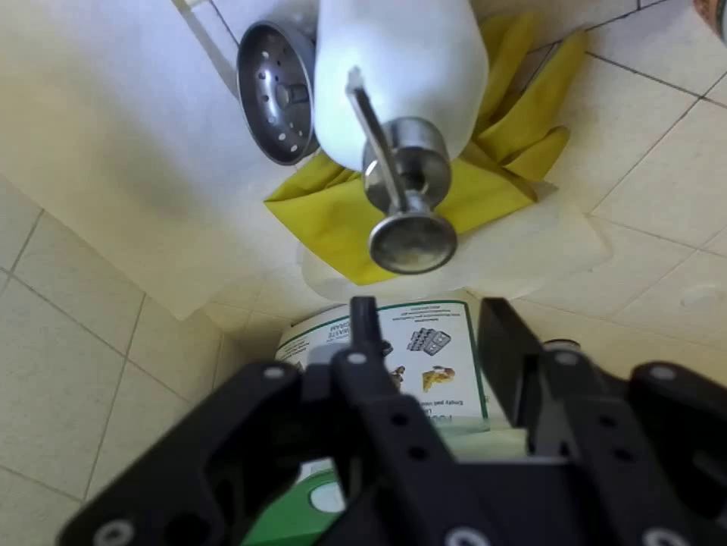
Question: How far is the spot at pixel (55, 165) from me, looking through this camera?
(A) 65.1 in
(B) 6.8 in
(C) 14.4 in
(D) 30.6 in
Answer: C

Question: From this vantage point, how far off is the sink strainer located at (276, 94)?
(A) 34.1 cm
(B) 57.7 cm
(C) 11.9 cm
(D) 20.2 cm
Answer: A

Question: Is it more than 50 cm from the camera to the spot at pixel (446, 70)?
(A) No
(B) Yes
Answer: A

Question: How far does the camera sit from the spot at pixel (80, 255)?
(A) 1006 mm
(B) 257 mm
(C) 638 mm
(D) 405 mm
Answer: D

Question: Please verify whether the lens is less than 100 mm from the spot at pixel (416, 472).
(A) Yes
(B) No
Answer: A

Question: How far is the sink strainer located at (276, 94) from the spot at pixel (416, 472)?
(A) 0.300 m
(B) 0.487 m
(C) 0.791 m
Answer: A

